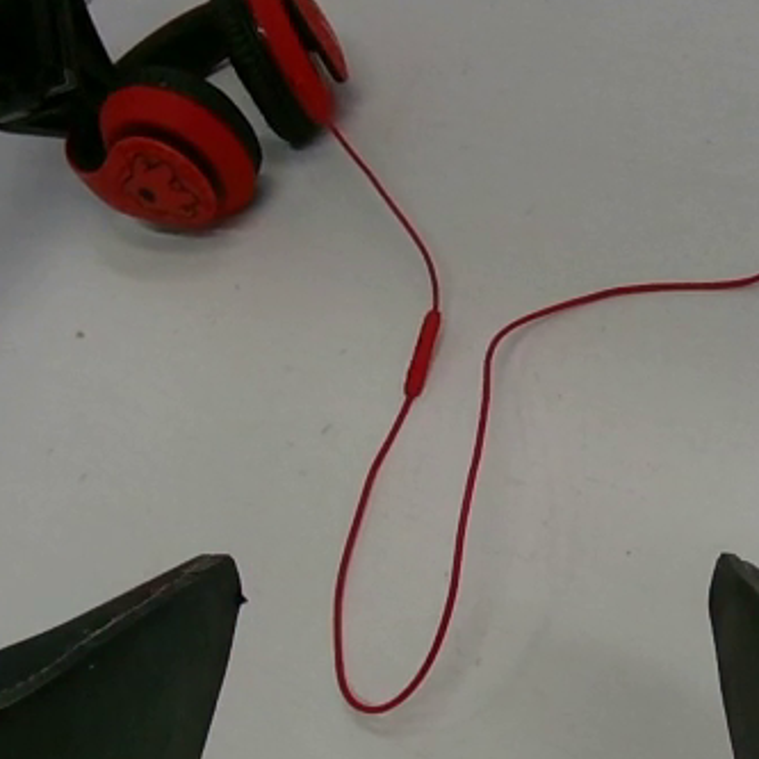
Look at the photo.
Question: Distance from the jaw tips to the earcup at column 172, row 151 along the approach axis?
(A) 65.1 centimeters (B) 35.1 centimeters
Answer: B

Question: The earcup at column 172, row 151 sideways from the fingers: how far?
(A) 17.5 centimeters right (B) 17.5 centimeters left
Answer: B

